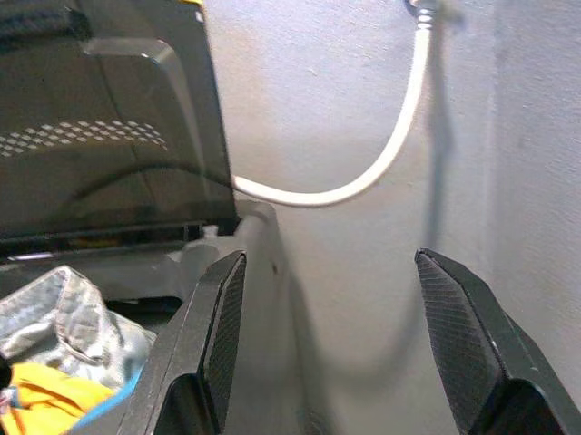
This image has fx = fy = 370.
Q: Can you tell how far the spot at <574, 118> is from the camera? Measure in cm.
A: 37.5 centimetres
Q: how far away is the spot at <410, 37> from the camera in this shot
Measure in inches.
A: 19.9 inches
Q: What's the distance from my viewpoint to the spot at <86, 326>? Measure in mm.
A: 378 millimetres
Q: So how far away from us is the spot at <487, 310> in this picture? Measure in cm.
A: 7.6 centimetres
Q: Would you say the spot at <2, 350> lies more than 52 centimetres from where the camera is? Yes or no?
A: no
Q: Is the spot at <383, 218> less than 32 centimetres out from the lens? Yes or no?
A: no
